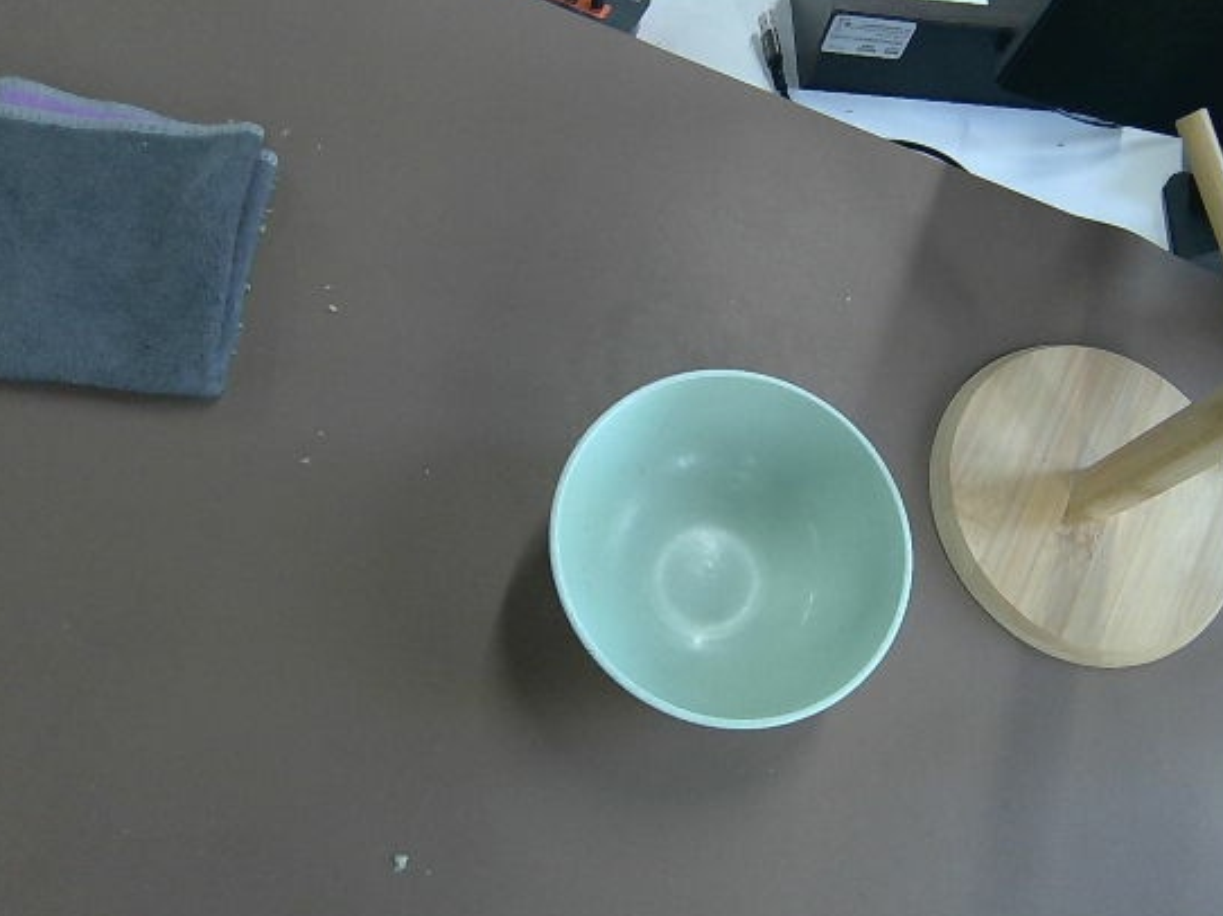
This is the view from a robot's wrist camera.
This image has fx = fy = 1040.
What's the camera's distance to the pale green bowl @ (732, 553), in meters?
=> Close to 0.423 meters.
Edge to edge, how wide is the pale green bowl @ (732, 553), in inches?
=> Around 5.2 inches across.
